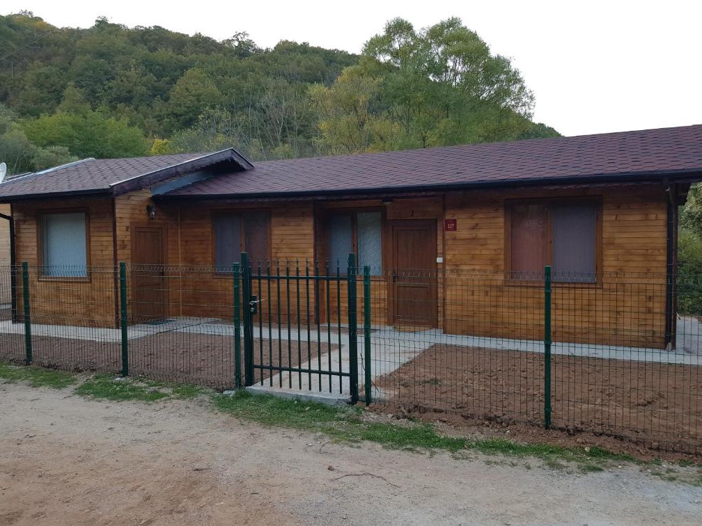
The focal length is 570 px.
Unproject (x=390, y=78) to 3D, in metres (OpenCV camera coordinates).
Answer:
(2.47, -11.55, 35.91)

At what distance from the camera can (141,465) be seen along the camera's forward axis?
4.86 metres

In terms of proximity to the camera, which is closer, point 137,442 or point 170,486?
point 170,486

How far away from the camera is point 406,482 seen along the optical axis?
4.38m

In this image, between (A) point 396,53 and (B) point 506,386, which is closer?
(B) point 506,386

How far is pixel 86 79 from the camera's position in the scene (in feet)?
159

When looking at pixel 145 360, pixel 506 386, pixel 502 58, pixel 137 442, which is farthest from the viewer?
pixel 502 58

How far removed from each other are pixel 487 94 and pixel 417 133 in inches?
409

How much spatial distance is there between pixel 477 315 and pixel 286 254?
4253 millimetres

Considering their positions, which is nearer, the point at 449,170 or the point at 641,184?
the point at 641,184

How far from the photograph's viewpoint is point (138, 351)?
9398 mm

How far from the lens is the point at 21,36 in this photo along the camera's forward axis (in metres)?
48.4

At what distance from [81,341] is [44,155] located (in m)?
30.9

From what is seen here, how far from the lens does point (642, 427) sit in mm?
5332

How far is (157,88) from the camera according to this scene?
48293 millimetres

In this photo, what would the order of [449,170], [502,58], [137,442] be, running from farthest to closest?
[502,58] > [449,170] > [137,442]

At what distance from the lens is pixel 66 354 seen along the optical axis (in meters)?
9.25

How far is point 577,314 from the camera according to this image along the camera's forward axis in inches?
379

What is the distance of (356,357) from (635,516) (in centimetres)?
314

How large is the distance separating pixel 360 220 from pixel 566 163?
4.18 metres

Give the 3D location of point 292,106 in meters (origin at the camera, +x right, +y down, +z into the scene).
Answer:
(-4.14, -11.20, 40.88)

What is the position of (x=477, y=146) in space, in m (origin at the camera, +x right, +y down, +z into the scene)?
(3.05, -2.82, 13.83)

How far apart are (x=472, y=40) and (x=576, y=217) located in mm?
34857
